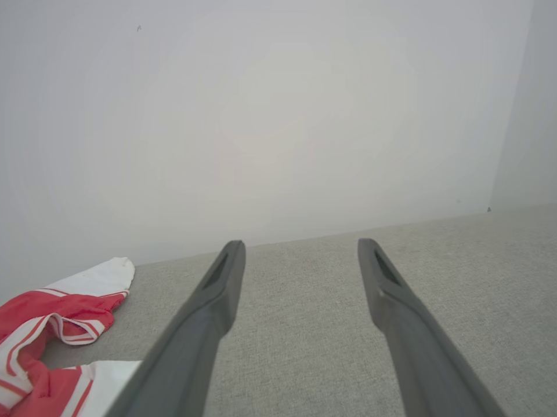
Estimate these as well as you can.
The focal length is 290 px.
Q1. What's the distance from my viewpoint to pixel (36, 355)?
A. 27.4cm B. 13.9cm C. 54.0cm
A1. A.

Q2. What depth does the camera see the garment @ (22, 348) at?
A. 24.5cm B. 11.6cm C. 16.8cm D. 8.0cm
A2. A.

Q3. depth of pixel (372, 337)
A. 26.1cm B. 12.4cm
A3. A.

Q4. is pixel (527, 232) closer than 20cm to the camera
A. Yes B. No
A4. B.

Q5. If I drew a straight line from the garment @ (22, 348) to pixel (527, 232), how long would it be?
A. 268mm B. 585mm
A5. B.

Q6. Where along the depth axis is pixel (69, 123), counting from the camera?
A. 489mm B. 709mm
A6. A.

